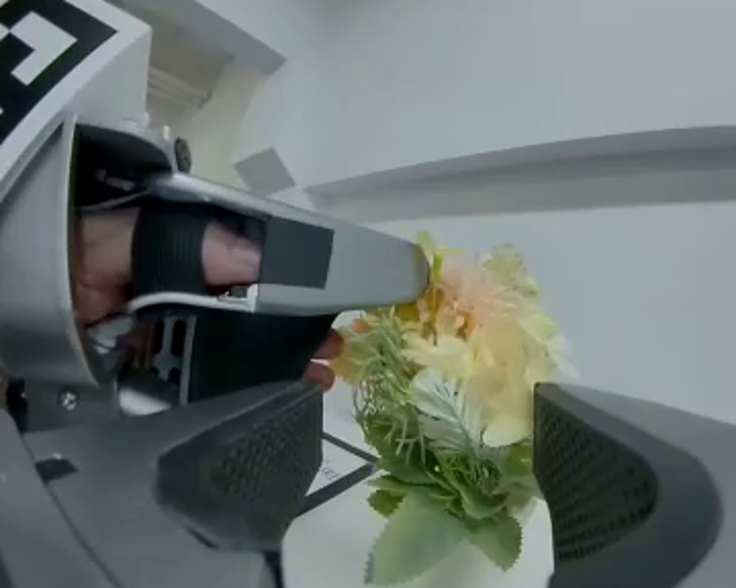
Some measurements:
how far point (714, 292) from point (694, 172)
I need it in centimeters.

about 32.7 centimeters

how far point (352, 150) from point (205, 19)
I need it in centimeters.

about 94.0 centimeters

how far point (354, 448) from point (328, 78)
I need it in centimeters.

about 152.4 centimeters

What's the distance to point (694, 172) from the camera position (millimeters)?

about 486 millimeters

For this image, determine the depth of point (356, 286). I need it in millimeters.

about 111 millimeters

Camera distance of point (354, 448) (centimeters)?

about 58.0 centimeters

